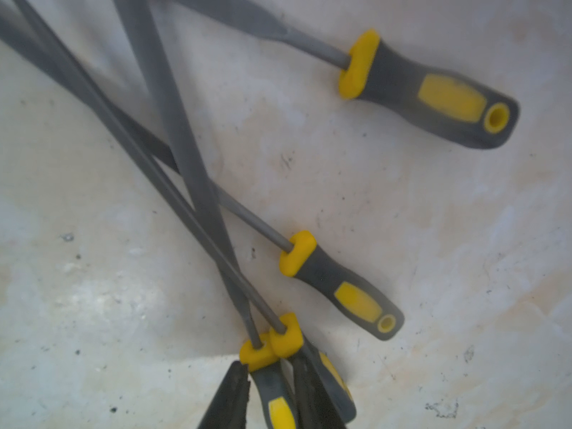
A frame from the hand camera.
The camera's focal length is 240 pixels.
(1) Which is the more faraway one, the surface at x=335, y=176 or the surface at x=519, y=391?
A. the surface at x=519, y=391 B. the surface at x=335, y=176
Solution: A
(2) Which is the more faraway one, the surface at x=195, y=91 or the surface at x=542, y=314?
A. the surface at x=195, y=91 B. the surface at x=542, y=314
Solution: B
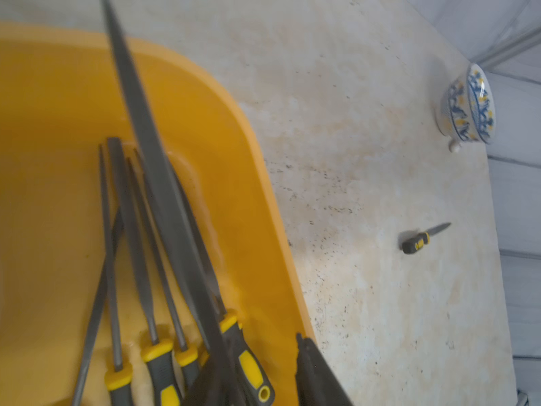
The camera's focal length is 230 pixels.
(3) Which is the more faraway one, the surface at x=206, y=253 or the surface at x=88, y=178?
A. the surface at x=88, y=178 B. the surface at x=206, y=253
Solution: B
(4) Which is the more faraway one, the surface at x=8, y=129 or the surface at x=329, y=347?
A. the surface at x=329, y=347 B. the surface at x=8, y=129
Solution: A
